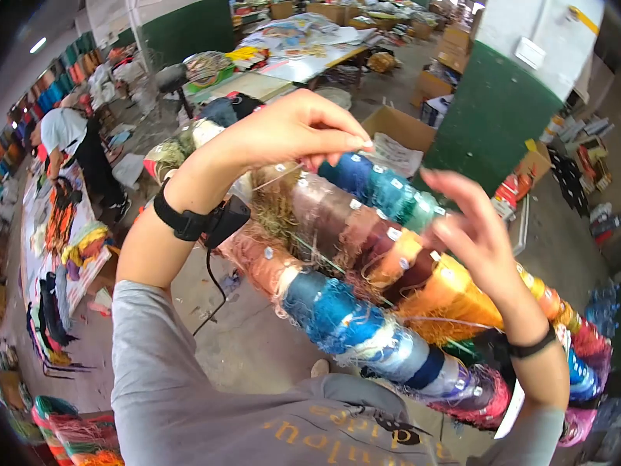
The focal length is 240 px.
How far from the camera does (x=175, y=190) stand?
7.71 inches

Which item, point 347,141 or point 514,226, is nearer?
point 347,141

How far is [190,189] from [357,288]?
1.728ft

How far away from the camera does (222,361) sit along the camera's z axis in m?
1.281

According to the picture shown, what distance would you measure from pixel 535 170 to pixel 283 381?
2.161m

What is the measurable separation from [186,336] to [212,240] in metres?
0.144

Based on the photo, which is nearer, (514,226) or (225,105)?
(225,105)

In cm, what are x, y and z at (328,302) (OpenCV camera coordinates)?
(3.5, 14.2, 47.4)

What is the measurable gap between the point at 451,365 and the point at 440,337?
0.188m

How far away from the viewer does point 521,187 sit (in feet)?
3.642

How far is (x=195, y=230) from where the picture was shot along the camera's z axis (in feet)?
0.769

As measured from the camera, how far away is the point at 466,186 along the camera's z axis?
7.39 inches

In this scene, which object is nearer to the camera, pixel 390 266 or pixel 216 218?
pixel 216 218

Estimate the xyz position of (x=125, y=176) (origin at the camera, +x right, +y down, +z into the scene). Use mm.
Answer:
(-1419, -429, 1383)

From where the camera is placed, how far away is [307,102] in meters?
0.183

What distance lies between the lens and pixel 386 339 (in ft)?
1.453

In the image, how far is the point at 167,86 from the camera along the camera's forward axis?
97.4cm

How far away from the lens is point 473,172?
0.914 meters

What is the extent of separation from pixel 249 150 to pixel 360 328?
41.3 cm

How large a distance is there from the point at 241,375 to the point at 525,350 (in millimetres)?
1426

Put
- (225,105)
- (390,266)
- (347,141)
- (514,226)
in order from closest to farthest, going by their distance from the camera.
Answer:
(347,141), (390,266), (225,105), (514,226)

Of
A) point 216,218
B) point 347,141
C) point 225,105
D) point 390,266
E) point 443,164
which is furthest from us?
point 443,164

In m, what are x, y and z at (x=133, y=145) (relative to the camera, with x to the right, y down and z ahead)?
(-1.934, -0.947, 1.942)
